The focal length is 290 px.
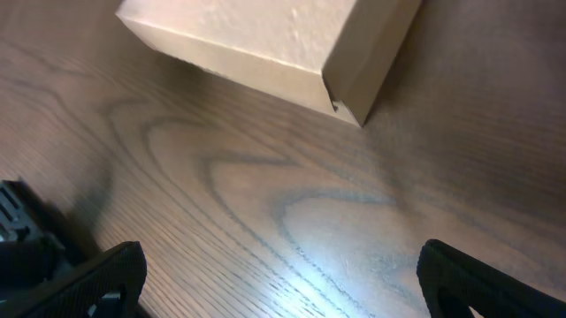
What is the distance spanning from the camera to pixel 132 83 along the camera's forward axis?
1.267 feet

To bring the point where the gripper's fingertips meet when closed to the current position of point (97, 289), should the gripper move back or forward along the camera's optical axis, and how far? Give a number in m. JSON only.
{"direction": "back", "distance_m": 0.022}

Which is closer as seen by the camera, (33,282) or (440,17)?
(440,17)

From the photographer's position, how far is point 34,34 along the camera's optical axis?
0.563 m

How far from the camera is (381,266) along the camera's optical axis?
0.677 ft

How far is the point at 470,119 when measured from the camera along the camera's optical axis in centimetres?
20.1

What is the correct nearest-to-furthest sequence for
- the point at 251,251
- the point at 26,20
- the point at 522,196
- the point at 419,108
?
the point at 522,196 < the point at 419,108 < the point at 251,251 < the point at 26,20

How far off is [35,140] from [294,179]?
47.5 cm

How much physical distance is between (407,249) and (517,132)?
107 mm

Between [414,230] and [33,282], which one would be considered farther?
[33,282]

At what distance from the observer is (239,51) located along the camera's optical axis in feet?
0.559

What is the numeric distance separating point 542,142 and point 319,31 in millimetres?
160

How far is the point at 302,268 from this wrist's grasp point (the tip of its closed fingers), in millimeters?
148

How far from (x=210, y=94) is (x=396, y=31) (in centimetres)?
19.7

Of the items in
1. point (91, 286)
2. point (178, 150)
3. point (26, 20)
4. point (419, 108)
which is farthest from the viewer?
point (26, 20)

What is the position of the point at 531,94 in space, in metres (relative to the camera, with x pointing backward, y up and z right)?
(-0.189, 0.042, 0.167)

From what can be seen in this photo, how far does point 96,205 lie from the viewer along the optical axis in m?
0.365

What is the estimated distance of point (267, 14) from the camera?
0.542 feet

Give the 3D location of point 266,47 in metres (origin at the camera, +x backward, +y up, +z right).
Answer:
(-0.160, 0.062, -0.008)

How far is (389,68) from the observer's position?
0.233 m

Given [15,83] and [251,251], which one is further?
[15,83]

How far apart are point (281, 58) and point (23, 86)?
622 mm

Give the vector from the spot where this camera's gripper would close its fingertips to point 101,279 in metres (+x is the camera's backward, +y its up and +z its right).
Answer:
(0.021, 0.003, -0.046)

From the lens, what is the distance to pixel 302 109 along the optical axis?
26.2cm

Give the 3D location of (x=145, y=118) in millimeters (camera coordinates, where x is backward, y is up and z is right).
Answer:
(-357, 49, -169)

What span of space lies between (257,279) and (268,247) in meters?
0.028

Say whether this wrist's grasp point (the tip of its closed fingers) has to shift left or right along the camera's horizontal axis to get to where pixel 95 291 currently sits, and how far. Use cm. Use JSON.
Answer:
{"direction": "left", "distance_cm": 4.7}
